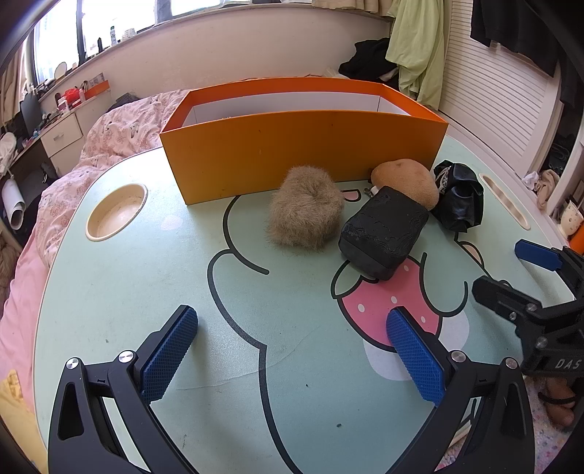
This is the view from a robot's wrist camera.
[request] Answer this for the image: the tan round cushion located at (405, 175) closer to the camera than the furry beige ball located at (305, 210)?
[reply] No.
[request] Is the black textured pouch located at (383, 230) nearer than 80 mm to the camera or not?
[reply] No.
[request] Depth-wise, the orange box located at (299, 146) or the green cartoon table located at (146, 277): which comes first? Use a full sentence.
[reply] For the orange box located at (299, 146) versus the green cartoon table located at (146, 277), closer to the camera is the green cartoon table.
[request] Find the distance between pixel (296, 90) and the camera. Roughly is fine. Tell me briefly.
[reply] The scene depth at pixel (296, 90) is 214 mm.
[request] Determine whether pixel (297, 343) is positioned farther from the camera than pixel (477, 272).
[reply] No.
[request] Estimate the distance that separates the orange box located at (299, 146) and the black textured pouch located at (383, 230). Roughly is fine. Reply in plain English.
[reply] Straight-line distance, the orange box located at (299, 146) to the black textured pouch located at (383, 230): 83 mm.
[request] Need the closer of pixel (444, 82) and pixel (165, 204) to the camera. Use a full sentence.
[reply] For pixel (444, 82) versus pixel (165, 204), closer to the camera is pixel (165, 204).
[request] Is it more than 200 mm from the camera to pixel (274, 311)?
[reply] No.
